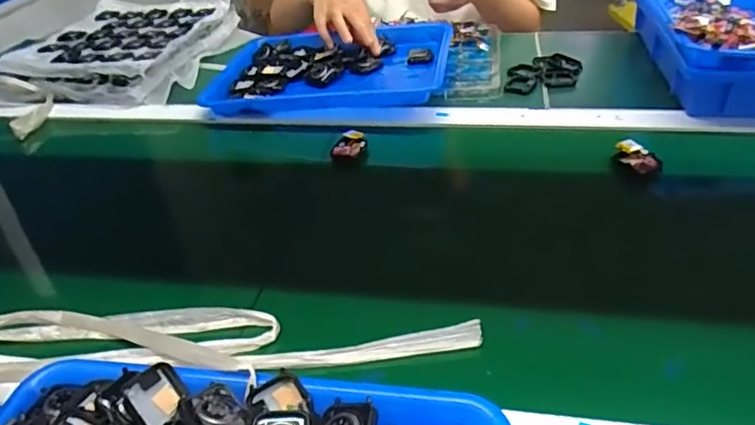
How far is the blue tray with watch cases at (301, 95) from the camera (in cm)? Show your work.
Edge pixels: (205, 87), (446, 72)
Physical span ≈ 35.3 cm
Apparent span = √((446 - 205)² + (87 - 72)²) = 241 px
Focal length ≈ 560 px
Distance = focal length · physical span / apparent span = 560 · 35.3 / 241 = 82.0 cm
